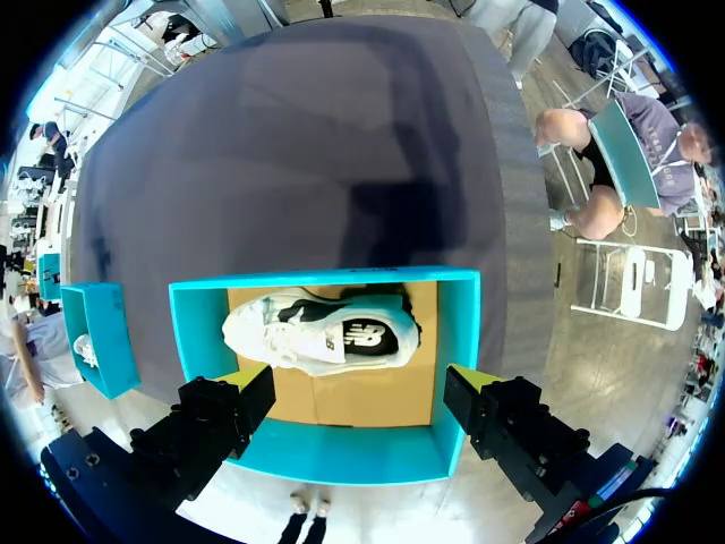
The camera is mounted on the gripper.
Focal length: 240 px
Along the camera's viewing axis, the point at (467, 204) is 347 mm out.
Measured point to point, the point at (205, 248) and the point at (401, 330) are 372 mm apart.
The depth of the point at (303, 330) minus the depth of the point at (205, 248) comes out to -98 mm.
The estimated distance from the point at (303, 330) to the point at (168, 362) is 430 mm.
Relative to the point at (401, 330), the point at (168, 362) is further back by 151 mm.
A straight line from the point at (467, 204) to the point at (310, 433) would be 477 mm long.
